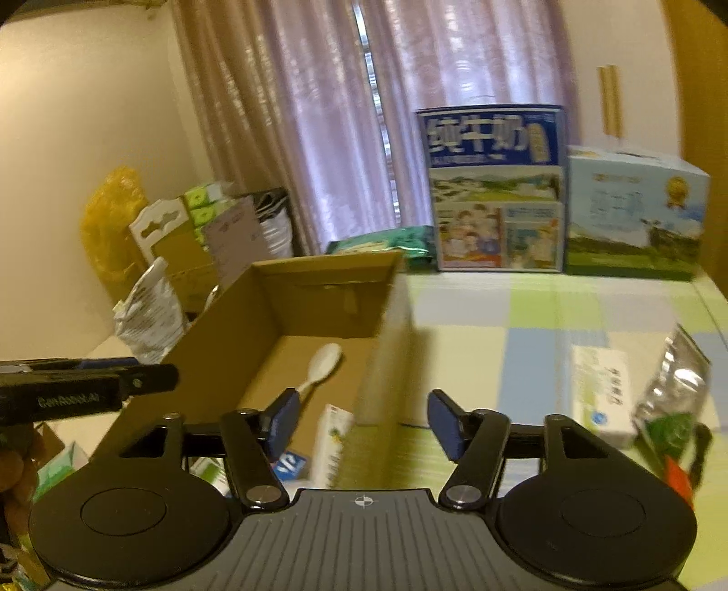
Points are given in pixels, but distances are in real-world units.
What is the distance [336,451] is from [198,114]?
6.294ft

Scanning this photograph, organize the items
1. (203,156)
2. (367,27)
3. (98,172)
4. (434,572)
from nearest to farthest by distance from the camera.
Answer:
(434,572)
(367,27)
(98,172)
(203,156)

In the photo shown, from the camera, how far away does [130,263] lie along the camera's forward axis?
1178 mm

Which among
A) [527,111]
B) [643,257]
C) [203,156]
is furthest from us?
[203,156]

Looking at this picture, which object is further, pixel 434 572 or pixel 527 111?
pixel 527 111

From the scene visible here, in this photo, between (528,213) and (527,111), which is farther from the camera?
(528,213)

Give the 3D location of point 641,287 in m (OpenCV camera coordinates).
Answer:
(0.458, -0.044, 0.422)

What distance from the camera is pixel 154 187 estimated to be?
144.0cm

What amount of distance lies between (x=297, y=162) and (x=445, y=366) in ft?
4.539

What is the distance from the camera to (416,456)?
310 millimetres

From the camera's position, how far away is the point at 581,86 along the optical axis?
84.9 cm

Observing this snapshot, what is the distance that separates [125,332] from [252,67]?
130.4 centimetres

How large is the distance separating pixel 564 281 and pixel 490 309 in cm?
15.3

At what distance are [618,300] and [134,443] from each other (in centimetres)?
57.2

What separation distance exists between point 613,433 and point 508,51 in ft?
4.519

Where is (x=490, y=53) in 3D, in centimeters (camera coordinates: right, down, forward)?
(49.7, -102.4, 97.6)

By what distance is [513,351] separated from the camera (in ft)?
1.291

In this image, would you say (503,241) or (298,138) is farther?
(298,138)

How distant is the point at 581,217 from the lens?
1.426 ft

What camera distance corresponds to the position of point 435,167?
47.4cm

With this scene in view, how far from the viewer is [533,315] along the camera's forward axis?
43.9 centimetres

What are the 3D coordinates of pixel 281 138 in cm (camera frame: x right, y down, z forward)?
(-38.1, -81.9, 140.6)

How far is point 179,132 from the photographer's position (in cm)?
151.4
